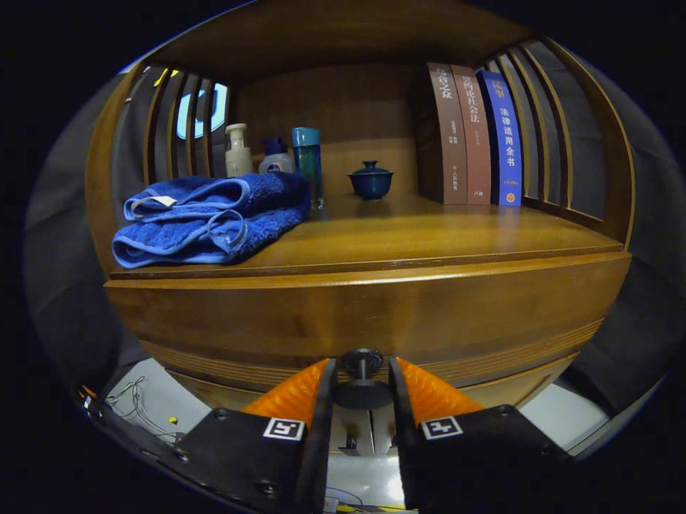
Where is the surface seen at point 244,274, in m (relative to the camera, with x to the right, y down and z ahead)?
(-0.061, 0.012, 0.134)

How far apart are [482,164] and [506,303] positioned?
0.251 metres

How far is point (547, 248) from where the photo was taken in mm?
116

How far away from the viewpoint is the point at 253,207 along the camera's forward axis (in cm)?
17.2

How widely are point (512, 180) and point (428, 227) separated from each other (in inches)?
8.31

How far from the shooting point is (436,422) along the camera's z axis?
56 millimetres

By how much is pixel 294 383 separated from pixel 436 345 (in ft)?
0.286

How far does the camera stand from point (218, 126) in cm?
35.9

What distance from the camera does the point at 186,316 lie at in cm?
13.4

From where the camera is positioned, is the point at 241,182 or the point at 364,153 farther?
the point at 364,153

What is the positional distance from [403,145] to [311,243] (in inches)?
14.33

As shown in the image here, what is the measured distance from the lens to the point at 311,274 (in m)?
0.128

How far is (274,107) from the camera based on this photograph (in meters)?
0.382

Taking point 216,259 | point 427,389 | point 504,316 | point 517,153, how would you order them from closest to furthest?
point 427,389
point 504,316
point 216,259
point 517,153

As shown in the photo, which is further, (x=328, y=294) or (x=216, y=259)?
(x=216, y=259)

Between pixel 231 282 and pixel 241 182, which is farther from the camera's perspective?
pixel 241 182

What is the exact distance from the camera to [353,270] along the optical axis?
127 millimetres

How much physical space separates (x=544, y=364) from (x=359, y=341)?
17.5 centimetres

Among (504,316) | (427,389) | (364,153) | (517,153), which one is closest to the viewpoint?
(427,389)

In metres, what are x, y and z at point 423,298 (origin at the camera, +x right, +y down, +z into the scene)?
(0.041, 0.024, 0.114)

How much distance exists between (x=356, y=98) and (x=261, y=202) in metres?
0.377

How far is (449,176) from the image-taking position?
0.898ft

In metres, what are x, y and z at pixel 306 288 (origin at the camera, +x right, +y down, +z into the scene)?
(-0.019, 0.018, 0.117)
